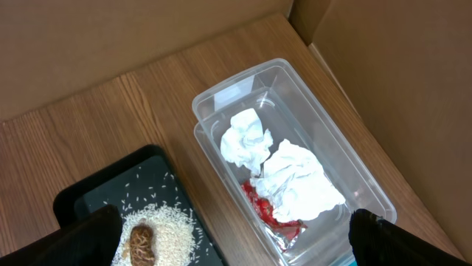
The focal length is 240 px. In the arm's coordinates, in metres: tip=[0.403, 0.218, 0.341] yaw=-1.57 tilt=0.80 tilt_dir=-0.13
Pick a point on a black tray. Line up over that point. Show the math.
Black tray: pixel (96, 193)
Where the gripper would land: (209, 216)
Error right in the image ≈ -0.195 m
Error up in the image ≈ 0.036 m
Image right, in the arm's axes = (cos(yaw), sin(yaw)) = (cos(-1.57), sin(-1.57)) = (0.001, -1.000)
Image up, in the arm's axes = (-sin(yaw), cos(yaw)) = (1.000, 0.001)
Move = error right × image right + error up × image up = -0.195 × (0.001, -1.000) + 0.036 × (1.000, 0.001) = (0.036, 0.195) m
New position = tip + move = (0.403, 0.218) + (0.036, 0.195) = (0.439, 0.413) m
Distance to move = √(0.036² + 0.195²) = 0.198 m
Lined up before moving (within 0.02 m)? 0.198 ≥ 0.02, so no
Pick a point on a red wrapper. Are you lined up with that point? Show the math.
Red wrapper: pixel (262, 207)
Where the gripper would land: (209, 216)
Error right in the image ≈ 0.088 m
Error up in the image ≈ 0.016 m
Image right, in the arm's axes = (cos(yaw), sin(yaw)) = (cos(-1.57), sin(-1.57)) = (0.001, -1.000)
Image up, in the arm's axes = (-sin(yaw), cos(yaw)) = (1.000, 0.001)
Move = error right × image right + error up × image up = 0.088 × (0.001, -1.000) + 0.016 × (1.000, 0.001) = (0.016, -0.088) m
New position = tip + move = (0.403, 0.218) + (0.016, -0.088) = (0.419, 0.130) m
Distance to move = √(0.016² + (-0.088)²) = 0.089 m
Lined up (within 0.02 m)? 0.089 ≥ 0.02, so no
